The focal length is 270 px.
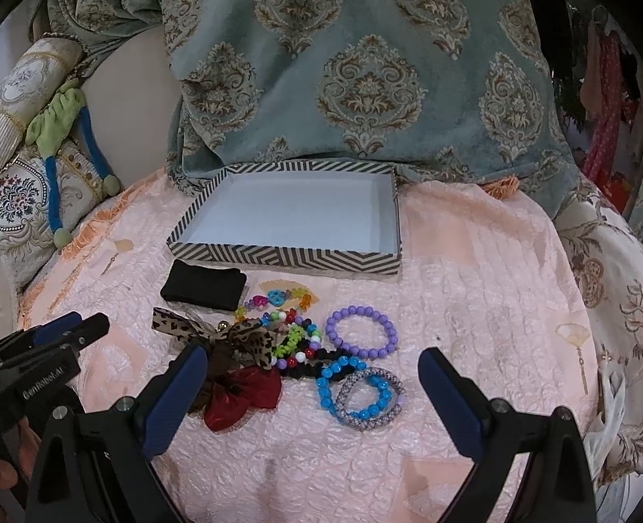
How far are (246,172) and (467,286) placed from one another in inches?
17.34

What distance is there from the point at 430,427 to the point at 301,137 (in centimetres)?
50.5

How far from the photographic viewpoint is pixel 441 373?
8.6 centimetres

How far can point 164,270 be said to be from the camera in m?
0.35

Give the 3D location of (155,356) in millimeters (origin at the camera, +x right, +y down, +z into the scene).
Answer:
(-189, 106, 244)

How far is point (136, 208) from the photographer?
48.7 centimetres

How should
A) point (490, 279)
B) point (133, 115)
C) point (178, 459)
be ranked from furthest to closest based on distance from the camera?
point (133, 115), point (490, 279), point (178, 459)

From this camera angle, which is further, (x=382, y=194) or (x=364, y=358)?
(x=382, y=194)

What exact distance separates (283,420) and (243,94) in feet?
1.88

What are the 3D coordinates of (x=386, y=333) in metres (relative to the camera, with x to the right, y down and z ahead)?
(0.067, 0.073, 0.258)

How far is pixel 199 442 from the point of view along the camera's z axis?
176mm

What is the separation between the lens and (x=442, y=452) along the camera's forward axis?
158 millimetres

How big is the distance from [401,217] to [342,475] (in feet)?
1.17

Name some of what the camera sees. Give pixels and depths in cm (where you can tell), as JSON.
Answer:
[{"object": "striped box", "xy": [278, 256], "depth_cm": 32.3}, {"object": "red bow", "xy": [240, 399], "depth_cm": 19.7}, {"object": "teal patterned blanket", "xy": [365, 77], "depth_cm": 41.3}, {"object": "leopard bow", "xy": [218, 334], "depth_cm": 23.3}, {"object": "purple bead bracelet", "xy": [360, 332]}, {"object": "green-and-blue plush toy", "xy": [58, 125]}]

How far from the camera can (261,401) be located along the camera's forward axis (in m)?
0.20

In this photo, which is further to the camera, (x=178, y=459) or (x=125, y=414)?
(x=178, y=459)

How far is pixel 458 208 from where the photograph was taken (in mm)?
398

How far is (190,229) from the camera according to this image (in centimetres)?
39.9
